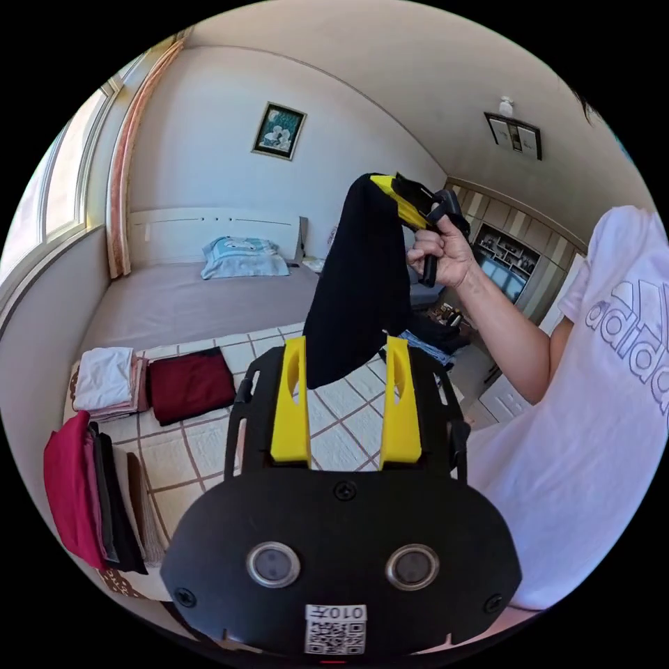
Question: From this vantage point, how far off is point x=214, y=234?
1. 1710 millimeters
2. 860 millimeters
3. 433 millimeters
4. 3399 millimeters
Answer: 1

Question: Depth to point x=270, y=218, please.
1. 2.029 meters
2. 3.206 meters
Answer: 1

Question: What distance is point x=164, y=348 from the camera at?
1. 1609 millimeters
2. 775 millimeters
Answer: 2

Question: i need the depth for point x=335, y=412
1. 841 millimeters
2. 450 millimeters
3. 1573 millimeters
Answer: 1

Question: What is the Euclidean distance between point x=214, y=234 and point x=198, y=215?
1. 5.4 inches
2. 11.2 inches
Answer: 2

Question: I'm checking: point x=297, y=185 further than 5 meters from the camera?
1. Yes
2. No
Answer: 2

